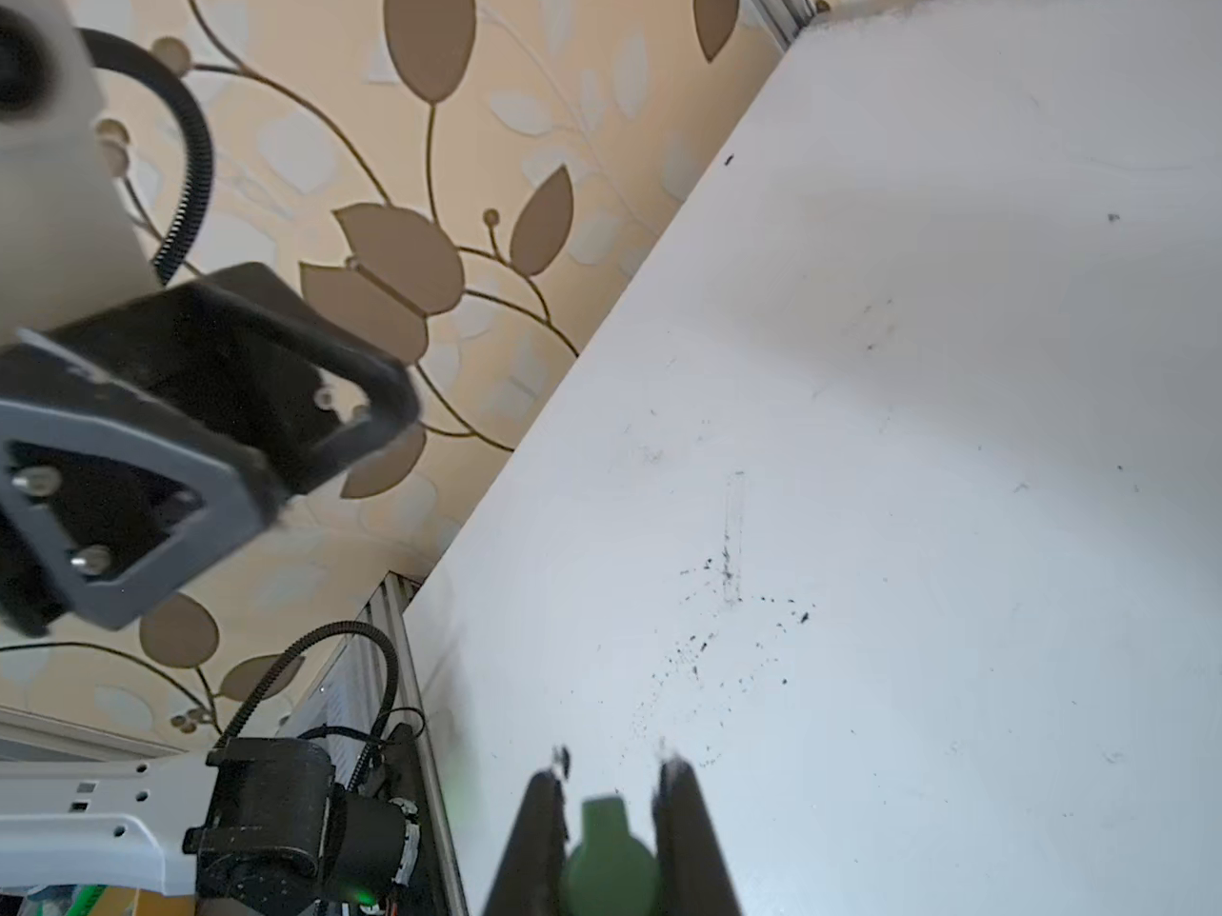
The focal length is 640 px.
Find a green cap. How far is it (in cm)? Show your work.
Position in the image: (611, 868)
Edges: (561, 878), (659, 878)
Size in the image = 659 - 561 = 98 px
Actual size ≈ 1.1 cm
Distance from the camera = focal length × actual size / size in the image = 640 × 1.1 / 98 = 7.2 cm
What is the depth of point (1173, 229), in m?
0.299
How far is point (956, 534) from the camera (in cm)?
30.6
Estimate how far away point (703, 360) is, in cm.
50.9
